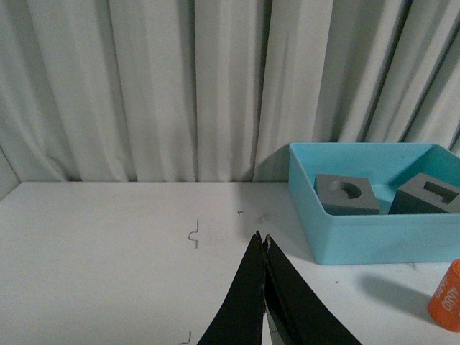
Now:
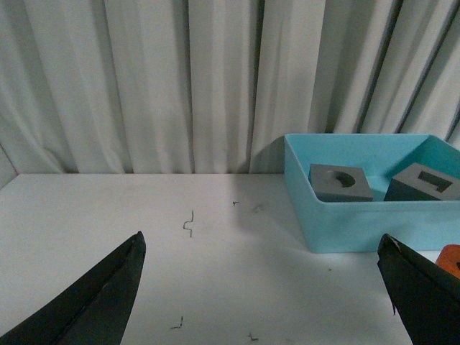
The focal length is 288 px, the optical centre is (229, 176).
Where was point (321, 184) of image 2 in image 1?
[328, 195]
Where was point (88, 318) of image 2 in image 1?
on the gripper
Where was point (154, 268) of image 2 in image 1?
[160, 281]
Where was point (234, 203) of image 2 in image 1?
[239, 213]
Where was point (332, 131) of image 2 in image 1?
[337, 139]
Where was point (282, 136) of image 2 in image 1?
[287, 145]
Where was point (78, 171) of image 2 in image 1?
[81, 179]
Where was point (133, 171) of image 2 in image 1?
[136, 179]
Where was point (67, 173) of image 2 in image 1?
[69, 181]
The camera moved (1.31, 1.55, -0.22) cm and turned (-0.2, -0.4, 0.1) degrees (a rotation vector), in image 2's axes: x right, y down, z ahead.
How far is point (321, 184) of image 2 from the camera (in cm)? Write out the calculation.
Match in image 1: (328, 195)
Lens distortion: small
Without the rotation = (328, 195) rotated by (0.2, 0.4, -0.1) degrees = (330, 194)
Disparity in y = 194 - 184 = 10 px
Pixels from centre = 194 - 176 = 18 px
Depth = (focal length × move down - pixels from centre × move ahead) / disparity = (288 × 1.55 - 18 × (-0.22)) / 10 = (446.4 - (-3.96)) / 10 = 450.36 / 10 = 45.0 cm
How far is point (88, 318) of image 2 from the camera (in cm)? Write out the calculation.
Match in image 1: it moves with the camera, so can't triangulate
Depth ≈ 6.7 cm
